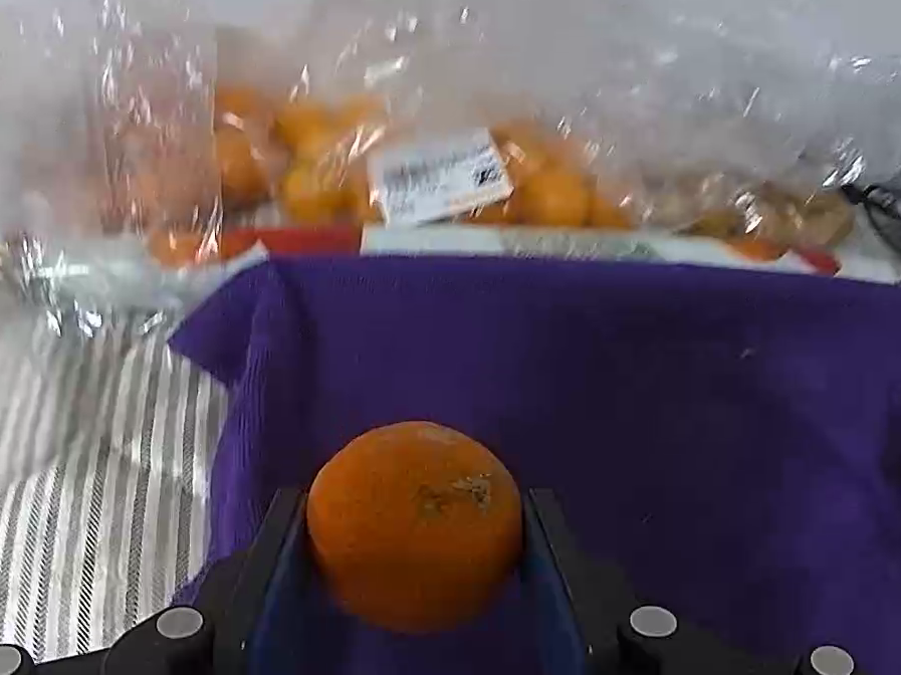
the purple cloth near (727, 432) depth value: 219 millimetres
the larger orange near (415, 522) est. width: 38 millimetres
